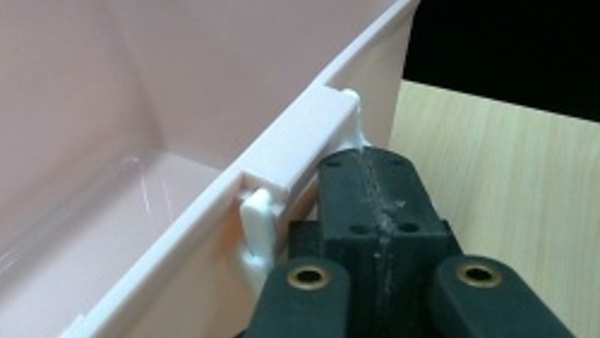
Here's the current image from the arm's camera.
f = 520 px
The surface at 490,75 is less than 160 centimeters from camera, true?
yep
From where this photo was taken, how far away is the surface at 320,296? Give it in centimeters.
6.5 centimeters
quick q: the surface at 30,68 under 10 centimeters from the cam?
nope
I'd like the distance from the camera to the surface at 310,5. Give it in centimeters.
21.5 centimeters
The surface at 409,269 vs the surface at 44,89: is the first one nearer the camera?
yep
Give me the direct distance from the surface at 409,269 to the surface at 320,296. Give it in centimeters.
1.7 centimeters
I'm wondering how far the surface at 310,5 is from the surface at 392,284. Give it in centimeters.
16.2 centimeters
